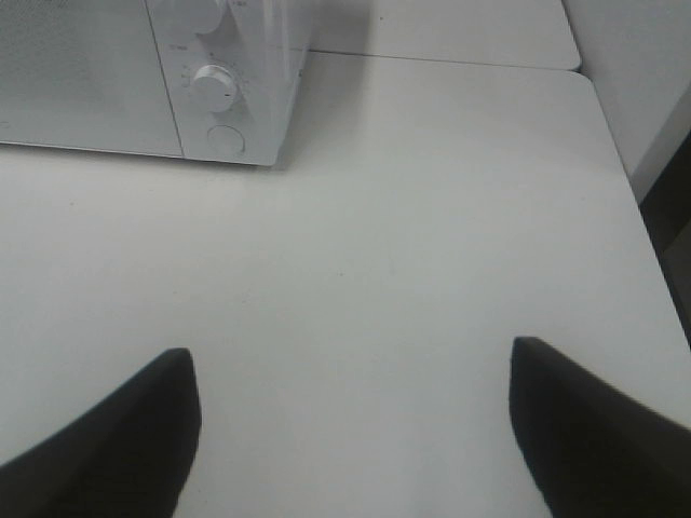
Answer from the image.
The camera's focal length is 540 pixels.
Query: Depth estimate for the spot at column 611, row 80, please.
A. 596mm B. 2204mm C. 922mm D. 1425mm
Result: A. 596mm
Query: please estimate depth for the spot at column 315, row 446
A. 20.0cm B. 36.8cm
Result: B. 36.8cm
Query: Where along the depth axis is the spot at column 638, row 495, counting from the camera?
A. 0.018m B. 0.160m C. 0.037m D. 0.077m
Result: D. 0.077m
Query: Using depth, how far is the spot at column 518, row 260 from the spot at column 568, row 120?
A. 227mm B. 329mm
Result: A. 227mm
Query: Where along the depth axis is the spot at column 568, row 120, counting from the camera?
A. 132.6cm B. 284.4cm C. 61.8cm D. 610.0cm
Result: C. 61.8cm
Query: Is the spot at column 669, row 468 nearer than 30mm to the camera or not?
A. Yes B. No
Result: B. No
